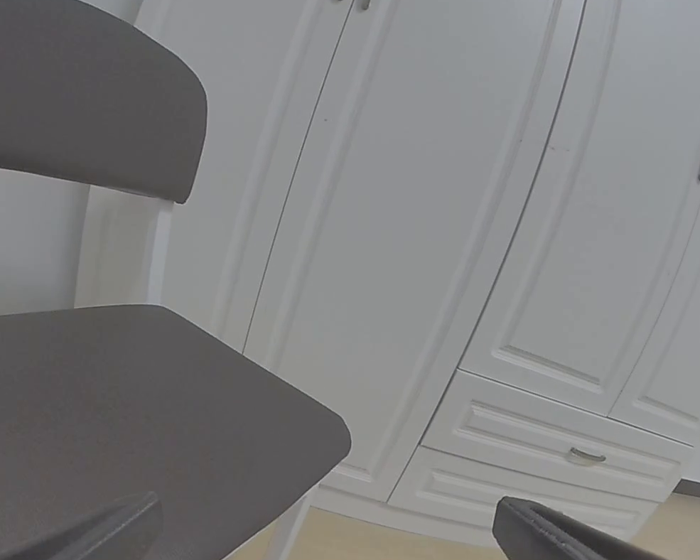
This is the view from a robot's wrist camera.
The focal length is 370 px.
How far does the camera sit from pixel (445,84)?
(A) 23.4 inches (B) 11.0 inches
(A) 23.4 inches
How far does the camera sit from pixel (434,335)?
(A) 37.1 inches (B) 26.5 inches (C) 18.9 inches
(B) 26.5 inches
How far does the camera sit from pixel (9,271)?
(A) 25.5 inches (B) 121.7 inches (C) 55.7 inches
(A) 25.5 inches
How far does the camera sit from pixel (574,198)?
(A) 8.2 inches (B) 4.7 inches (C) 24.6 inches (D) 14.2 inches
(C) 24.6 inches
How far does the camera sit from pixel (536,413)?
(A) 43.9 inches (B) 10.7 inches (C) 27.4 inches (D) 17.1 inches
(C) 27.4 inches
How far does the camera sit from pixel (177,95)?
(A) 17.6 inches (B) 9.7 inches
(A) 17.6 inches
